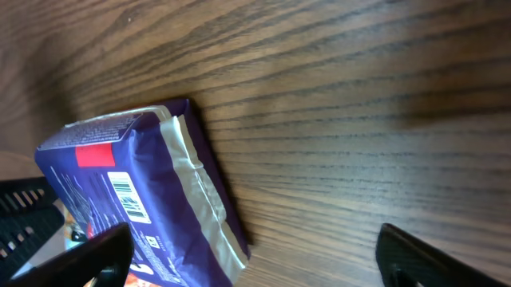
The side offset from the fingertips to the package at (124,162) works out to 68 millimetres left.
The side offset from the fingertips to the barcode at (121,182) works out to 74 millimetres left.
In the gripper frame, the package at (124,162)'s up/down displacement from the approach line is 5 millimetres up.
The z-distance from the camera to the package at (124,162) is 136 millimetres.
